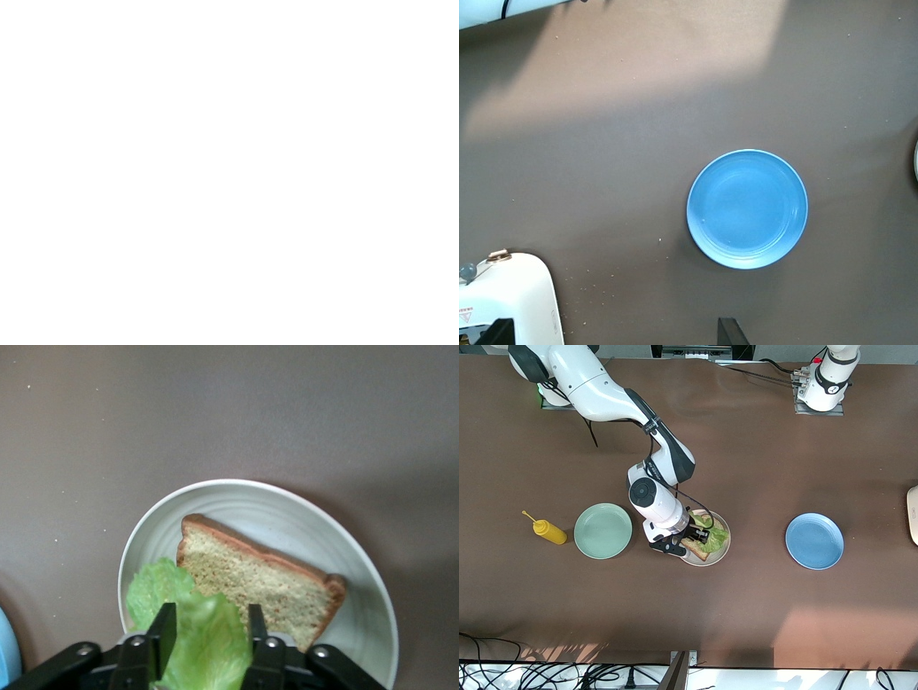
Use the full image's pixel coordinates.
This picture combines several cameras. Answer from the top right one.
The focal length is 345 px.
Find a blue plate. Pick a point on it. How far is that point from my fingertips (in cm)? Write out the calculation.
Where the fingertips would meet: pixel (617, 325), depth ≈ 16.4 cm
Blue plate: pixel (747, 209), depth ≈ 57.7 cm
Ahead = object depth − fingertip depth = 57.7 − 16.4 = 41.3 cm
Right of the fingertips ≈ 19.2 cm
Down from the fingertips ≈ -3.8 cm
Total distance = √(ahead² + right² + down²) = √(41.3² + 19.2² + (-3.8)²) = 45.7 cm
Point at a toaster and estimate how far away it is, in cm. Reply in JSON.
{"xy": [522, 307], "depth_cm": 44.9}
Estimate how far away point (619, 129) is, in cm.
57.1
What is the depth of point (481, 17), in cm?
55.4
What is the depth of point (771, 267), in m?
0.593
